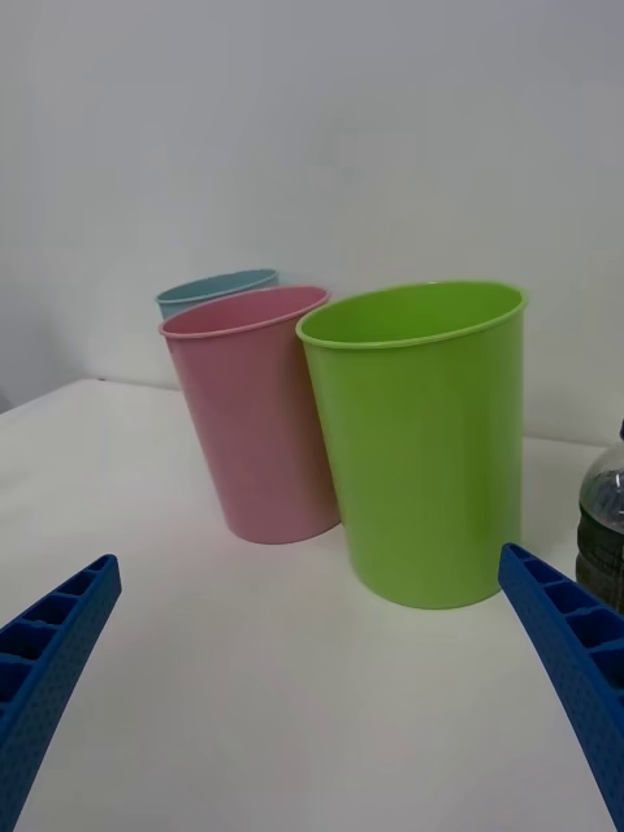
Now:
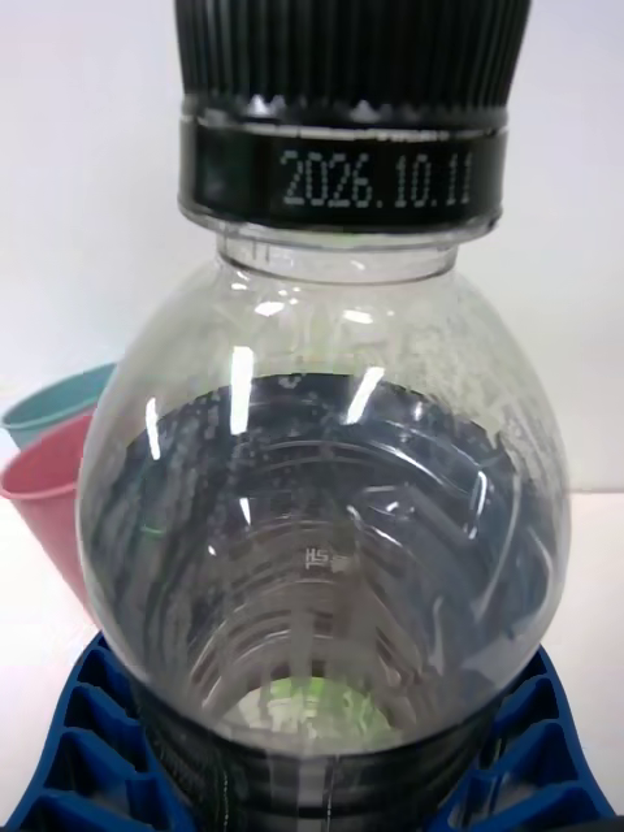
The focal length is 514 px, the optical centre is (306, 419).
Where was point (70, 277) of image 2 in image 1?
[227, 183]
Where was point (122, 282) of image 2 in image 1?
[272, 192]
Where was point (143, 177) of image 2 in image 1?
[311, 93]
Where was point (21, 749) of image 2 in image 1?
[132, 552]
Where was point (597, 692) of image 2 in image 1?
out of view
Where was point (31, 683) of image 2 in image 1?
[142, 512]
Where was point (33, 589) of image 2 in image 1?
[147, 451]
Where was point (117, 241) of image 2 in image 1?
[276, 152]
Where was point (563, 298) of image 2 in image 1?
out of view
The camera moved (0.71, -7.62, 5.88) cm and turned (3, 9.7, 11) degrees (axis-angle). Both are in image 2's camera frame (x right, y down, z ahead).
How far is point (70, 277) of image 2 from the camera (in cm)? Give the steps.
Same point in image 1: (227, 183)
Lens distortion: small
Corrected for the turn = (227, 183) rotated by (-3, -9.7, -11) degrees = (95, 232)
Disparity in y = 232 - 277 = -45 px
Pixels from centre = 232 - 419 = -187 px
Depth = (focal length * move down - pixels from centre * move ahead) / disparity = (514 * (-7.62) - (-187) * 5.88) / (-45) = (-3916.68 - (-1099.56)) / (-45) = -2817.12 / (-45) = 62.6 cm
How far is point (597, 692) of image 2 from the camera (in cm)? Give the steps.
Same point in image 1: out of view, so can't triangulate
Depth by eye: about 34.3 cm
